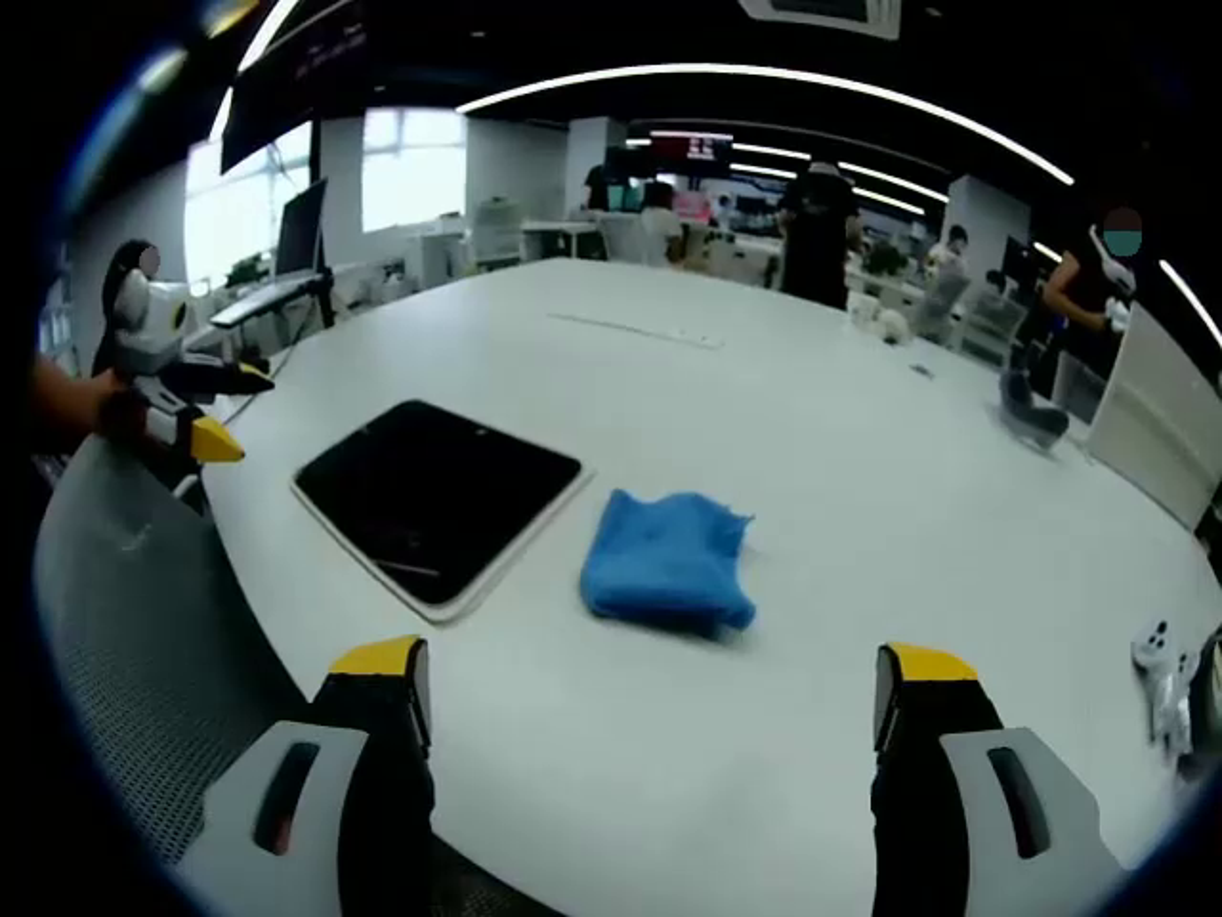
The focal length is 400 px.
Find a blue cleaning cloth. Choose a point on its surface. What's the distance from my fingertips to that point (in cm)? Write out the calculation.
Where the fingertips would meet: at (668, 631), depth ≈ 12.8 cm
Blue cleaning cloth: at (663, 558), depth ≈ 20.9 cm
Ahead = object depth − fingertip depth = 20.9 − 12.8 = 8.1 cm
Right of the fingertips ≈ 0.4 cm
Down from the fingertips ≈ -0.7 cm
Total distance = √(ahead² + right² + down²) = √(8.1² + 0.4² + (-0.7)²) = 8.1 cm
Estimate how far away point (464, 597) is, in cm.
19.8
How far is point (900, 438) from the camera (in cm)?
39.1
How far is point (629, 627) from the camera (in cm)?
19.9
